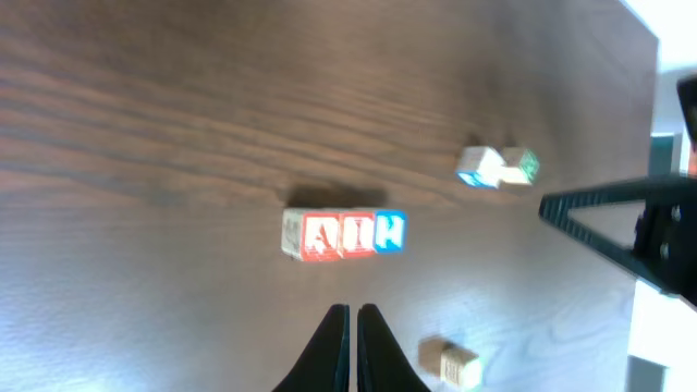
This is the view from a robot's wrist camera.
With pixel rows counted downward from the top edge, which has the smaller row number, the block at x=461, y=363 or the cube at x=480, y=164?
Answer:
the cube
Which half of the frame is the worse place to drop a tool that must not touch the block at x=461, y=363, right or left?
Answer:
right
